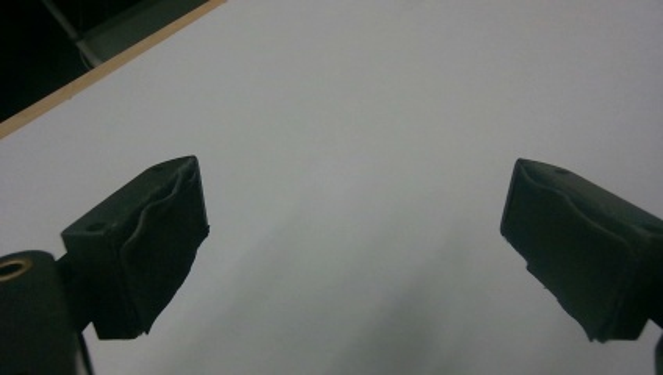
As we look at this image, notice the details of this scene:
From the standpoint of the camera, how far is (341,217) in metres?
0.168

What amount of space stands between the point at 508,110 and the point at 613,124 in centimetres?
4.8

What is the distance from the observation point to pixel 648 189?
142 mm

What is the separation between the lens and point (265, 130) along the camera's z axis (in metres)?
0.228

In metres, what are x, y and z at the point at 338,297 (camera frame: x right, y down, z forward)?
(0.003, 0.046, 0.142)

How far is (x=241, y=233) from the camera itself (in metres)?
0.175

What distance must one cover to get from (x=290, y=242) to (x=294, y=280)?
2.0 cm

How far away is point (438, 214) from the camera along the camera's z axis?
15.7cm

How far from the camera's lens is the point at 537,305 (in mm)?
123

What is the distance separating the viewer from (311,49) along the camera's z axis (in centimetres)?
28.7

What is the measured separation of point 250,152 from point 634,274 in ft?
0.627

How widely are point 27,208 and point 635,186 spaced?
348mm

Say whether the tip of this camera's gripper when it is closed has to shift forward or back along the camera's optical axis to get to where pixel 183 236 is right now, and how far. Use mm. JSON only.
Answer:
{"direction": "back", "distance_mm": 28}

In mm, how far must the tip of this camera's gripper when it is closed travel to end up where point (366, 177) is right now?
70

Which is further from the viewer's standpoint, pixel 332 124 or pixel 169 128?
pixel 169 128

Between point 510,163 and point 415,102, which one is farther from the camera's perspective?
point 415,102

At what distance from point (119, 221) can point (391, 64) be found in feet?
0.727

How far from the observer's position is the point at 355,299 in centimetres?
14.0

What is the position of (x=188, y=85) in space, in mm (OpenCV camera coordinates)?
(-125, -89, 294)

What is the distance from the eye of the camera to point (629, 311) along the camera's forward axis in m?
0.063

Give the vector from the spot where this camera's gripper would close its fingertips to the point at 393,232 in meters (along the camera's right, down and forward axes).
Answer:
(0.018, 0.018, 0.045)

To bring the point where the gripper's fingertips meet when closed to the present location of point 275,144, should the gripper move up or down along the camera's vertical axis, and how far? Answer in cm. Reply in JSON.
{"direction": "up", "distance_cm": 2.9}

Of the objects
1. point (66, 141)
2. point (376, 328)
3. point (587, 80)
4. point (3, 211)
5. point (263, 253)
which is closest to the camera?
point (376, 328)

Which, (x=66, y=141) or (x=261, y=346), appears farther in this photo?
(x=66, y=141)

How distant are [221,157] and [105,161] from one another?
9.7 centimetres

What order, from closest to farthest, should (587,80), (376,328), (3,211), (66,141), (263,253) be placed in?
1. (376,328)
2. (263,253)
3. (587,80)
4. (3,211)
5. (66,141)

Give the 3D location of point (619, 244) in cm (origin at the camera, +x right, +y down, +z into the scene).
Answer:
(5.4, 1.1, 6.2)
